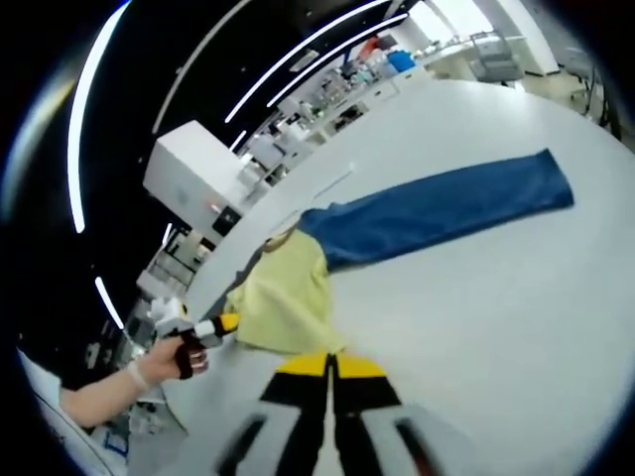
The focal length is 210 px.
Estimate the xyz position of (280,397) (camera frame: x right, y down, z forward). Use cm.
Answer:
(-1.8, 5.4, 6.4)

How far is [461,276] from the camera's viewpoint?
5.42 inches

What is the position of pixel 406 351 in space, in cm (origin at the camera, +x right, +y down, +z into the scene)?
(5.7, 7.1, 13.3)

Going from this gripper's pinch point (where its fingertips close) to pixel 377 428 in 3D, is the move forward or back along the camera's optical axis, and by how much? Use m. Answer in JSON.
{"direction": "back", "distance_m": 0.081}

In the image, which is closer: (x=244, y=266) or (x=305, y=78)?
(x=244, y=266)

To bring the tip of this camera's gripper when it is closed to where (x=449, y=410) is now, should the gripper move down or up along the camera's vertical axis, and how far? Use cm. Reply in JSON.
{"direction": "down", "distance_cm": 4.0}

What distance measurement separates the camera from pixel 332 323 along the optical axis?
0.207m

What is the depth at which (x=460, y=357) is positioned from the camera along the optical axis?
0.329 feet

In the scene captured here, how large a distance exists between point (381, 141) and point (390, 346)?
460 millimetres

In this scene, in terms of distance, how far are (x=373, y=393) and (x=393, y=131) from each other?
20.84 inches

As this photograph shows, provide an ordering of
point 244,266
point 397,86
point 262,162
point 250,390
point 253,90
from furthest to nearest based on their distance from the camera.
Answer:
point 253,90 > point 262,162 > point 397,86 > point 244,266 > point 250,390

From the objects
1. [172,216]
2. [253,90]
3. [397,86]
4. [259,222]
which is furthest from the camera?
[253,90]

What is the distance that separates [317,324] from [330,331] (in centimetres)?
1.8

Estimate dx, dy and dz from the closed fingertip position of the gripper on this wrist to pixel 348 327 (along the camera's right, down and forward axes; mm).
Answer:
(9, 14, 60)

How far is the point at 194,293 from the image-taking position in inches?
41.92

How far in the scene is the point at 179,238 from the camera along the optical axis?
4.917m

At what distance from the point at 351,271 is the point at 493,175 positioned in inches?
7.99

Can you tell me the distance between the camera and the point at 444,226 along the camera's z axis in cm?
17.9

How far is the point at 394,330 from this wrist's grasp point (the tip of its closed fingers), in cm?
4.9

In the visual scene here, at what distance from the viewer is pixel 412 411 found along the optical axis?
5.3cm

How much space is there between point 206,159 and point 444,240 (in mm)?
3409

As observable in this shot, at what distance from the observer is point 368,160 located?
0.415 m

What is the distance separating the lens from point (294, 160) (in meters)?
2.318

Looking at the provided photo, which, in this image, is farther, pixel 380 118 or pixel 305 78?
pixel 305 78

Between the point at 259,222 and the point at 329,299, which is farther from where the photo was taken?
the point at 259,222

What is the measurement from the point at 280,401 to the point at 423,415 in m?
0.051

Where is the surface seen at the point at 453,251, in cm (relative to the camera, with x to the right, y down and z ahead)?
(11.0, -0.3, 15.7)
